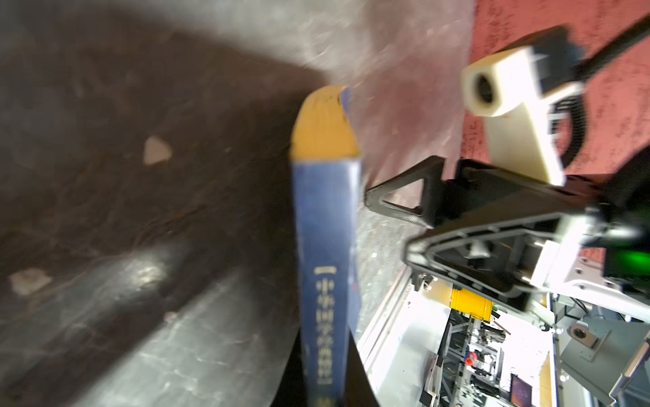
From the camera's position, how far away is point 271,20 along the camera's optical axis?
113mm

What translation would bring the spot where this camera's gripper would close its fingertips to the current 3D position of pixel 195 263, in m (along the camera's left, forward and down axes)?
(0.056, 0.008, -0.026)

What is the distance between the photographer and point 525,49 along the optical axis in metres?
0.128

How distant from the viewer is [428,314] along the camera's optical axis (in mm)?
543

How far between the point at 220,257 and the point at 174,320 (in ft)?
0.097

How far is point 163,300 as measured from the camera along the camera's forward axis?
94 millimetres

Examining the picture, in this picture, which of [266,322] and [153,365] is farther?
[266,322]

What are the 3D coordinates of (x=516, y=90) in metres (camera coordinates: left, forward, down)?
(-0.115, 0.136, -0.062)

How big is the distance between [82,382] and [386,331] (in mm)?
321

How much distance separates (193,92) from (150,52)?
0.053 ft

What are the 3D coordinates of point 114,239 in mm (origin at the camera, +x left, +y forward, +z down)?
(72, 79, 12)

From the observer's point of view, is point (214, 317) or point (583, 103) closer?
point (214, 317)

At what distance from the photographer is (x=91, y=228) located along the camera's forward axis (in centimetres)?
7.4

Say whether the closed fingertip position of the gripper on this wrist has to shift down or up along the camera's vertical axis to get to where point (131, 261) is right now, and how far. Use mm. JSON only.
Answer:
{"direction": "up", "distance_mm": 31}

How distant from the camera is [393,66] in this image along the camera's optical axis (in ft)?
0.716

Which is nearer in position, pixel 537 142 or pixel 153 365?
pixel 153 365

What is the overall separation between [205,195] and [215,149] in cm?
2.0

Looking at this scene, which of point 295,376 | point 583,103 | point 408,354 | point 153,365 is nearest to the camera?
point 295,376

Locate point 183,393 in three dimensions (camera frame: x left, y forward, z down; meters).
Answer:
(0.065, 0.106, 0.083)

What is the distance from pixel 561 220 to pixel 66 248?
20.4 centimetres

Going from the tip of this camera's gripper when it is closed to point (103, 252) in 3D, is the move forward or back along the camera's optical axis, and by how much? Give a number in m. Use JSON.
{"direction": "back", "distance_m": 0.017}

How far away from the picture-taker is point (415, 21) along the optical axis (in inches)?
9.64

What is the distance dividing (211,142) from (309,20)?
90 mm

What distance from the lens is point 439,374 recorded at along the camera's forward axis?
0.694 m

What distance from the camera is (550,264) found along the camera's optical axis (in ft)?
0.396

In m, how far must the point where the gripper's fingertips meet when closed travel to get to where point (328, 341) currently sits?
0.047

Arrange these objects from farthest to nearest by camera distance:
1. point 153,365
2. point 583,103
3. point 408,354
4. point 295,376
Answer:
point 408,354
point 583,103
point 153,365
point 295,376
